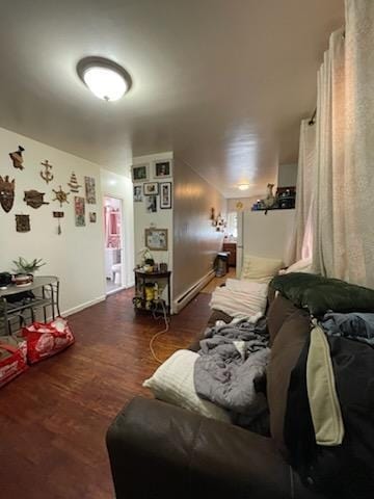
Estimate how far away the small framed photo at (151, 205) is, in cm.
330.5
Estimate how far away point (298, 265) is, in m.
1.925
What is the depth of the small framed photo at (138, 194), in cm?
338.7
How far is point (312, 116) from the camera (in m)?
2.037
